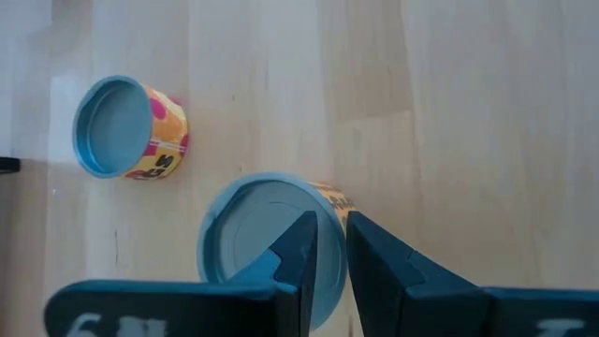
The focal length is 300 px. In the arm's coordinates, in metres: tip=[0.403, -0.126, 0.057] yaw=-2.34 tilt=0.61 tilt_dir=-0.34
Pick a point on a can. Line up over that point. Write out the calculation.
Can: pixel (129, 123)
Going straight down, the gripper lands at: (331, 224)
Gap right in the image: about -0.128 m
Gap up in the image: about 0.062 m
Image right, in the arm's axes = (cos(yaw), sin(yaw)) = (cos(-2.34), sin(-2.34)) = (-0.696, -0.718)
Image up, in the arm's axes = (-sin(yaw), cos(yaw)) = (0.718, -0.696)
Move = gap right * image right + gap up * image up = -0.128 * (-0.696, -0.718) + 0.062 * (0.718, -0.696) = (0.134, 0.049) m
Goal = tip + move = (0.403, -0.126) + (0.134, 0.049) = (0.537, -0.077) m
Distance to move = sqrt(0.134^2 + 0.049^2) = 0.143 m
Lined up before moving (within 0.02 m)? 0.143 >= 0.02, so no
